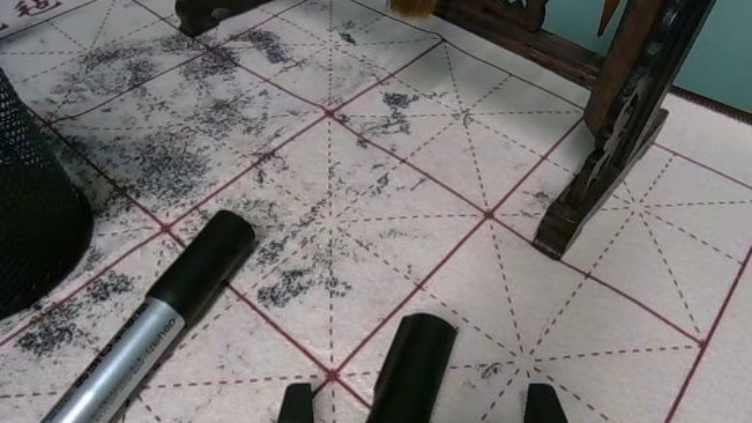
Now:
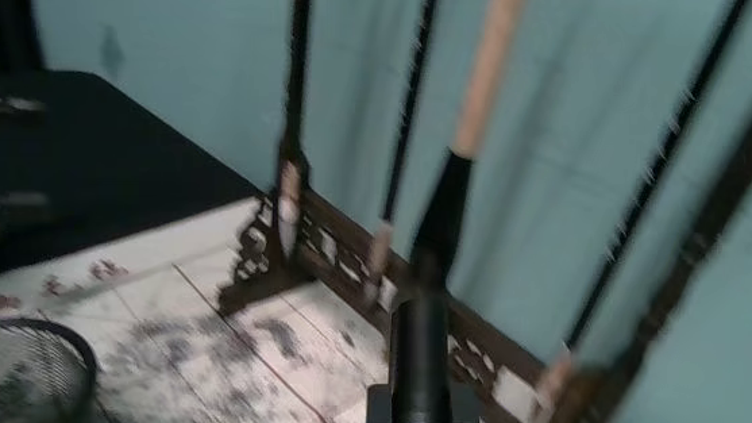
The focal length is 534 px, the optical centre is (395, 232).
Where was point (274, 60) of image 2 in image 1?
out of view
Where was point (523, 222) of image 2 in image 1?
out of view
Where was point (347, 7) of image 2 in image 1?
out of view
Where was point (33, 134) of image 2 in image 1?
out of view
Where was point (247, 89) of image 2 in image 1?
out of view
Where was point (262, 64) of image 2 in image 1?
out of view
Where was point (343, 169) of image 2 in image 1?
out of view
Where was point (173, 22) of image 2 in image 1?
out of view
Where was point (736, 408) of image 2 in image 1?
out of view
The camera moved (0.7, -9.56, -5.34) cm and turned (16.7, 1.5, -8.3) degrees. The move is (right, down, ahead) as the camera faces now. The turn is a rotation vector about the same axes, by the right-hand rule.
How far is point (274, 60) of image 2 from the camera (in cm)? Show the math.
In image 1: out of view, so can't triangulate
Depth by eye ≈ 45.7 cm
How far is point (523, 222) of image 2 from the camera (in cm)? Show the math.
In image 1: out of view, so can't triangulate
Depth by eye ≈ 35.7 cm
